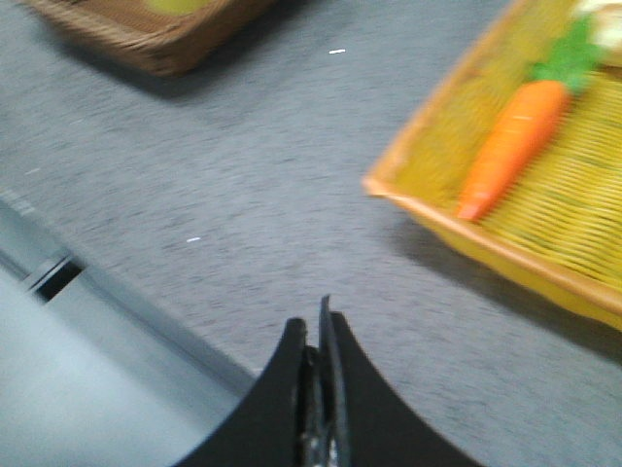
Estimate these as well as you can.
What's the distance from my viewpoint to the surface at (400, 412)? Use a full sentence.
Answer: The range from the camera to the surface at (400, 412) is 7.4 centimeters.
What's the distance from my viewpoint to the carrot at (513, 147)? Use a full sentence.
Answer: The range from the camera to the carrot at (513, 147) is 33.5 centimeters.
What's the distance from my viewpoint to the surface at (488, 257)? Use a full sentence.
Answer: The range from the camera to the surface at (488, 257) is 26.9 centimeters.
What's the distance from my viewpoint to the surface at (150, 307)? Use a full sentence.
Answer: The range from the camera to the surface at (150, 307) is 33.1 centimeters.
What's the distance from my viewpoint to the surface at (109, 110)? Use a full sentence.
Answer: The range from the camera to the surface at (109, 110) is 44.0 centimeters.
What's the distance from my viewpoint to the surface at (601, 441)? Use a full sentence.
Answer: The range from the camera to the surface at (601, 441) is 25.3 centimeters.
